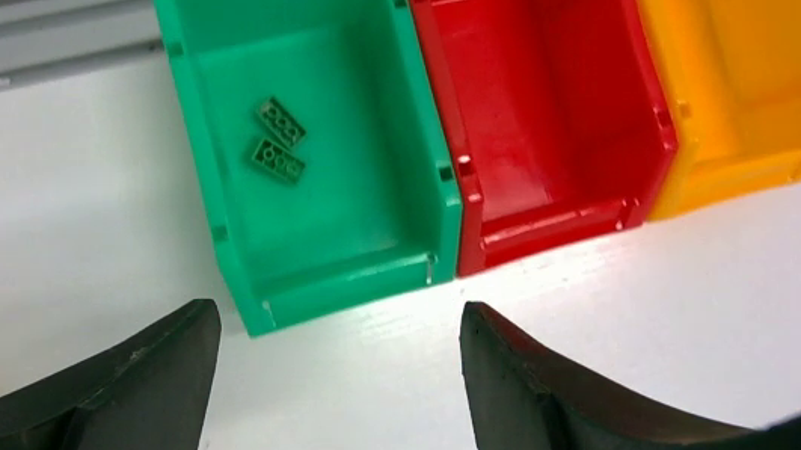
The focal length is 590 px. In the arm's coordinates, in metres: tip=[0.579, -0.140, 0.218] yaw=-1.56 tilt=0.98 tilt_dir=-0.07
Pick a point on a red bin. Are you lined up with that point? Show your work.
Red bin: pixel (555, 117)
Going straight down, the gripper lands at: (311, 306)
Gap right in the picture ≈ 0.157 m
Gap up in the picture ≈ 0.119 m
Picture right, in the arm's axes = (cos(yaw), sin(yaw)) = (cos(-1.56), sin(-1.56)) = (0.011, -1.000)
Picture up, in the arm's axes = (-sin(yaw), cos(yaw)) = (1.000, 0.011)
Move = gap right · picture right + gap up · picture up = 0.157 · (0.011, -1.000) + 0.119 · (1.000, 0.011) = (0.121, -0.156) m
Goal = tip + move = (0.579, -0.140) + (0.121, -0.156) = (0.700, -0.296) m
Distance to move = √(0.121² + (-0.156)²) = 0.197 m
Lined up (within 0.02 m)? 0.197 ≥ 0.02, so no
